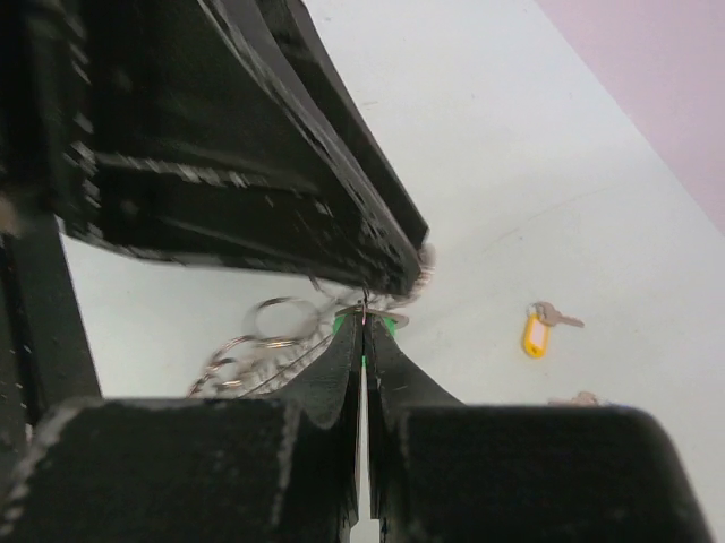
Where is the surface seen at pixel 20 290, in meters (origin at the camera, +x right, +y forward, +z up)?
(-0.252, 0.318, -0.011)

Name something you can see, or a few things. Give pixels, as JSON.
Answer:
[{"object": "green tag", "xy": [390, 326]}]

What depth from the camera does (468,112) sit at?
529mm

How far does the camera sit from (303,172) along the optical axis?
0.098 metres

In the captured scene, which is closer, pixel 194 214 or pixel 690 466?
pixel 194 214

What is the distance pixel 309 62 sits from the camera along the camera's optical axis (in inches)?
4.61

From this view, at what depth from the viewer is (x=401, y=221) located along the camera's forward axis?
13.1 centimetres

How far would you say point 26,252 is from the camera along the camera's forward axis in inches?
13.01

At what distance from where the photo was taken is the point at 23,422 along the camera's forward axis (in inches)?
10.95

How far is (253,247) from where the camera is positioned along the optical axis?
0.363 feet

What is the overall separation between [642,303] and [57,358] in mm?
539

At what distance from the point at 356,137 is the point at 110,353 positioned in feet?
0.906

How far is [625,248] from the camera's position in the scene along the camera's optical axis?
19.75 inches

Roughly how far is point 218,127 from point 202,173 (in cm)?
1.2

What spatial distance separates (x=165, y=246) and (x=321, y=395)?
5.8 cm

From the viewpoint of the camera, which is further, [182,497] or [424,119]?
[424,119]

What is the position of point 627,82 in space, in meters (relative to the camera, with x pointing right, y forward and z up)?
(0.358, 0.605, 0.266)

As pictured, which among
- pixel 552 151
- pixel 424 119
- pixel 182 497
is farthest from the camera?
pixel 552 151
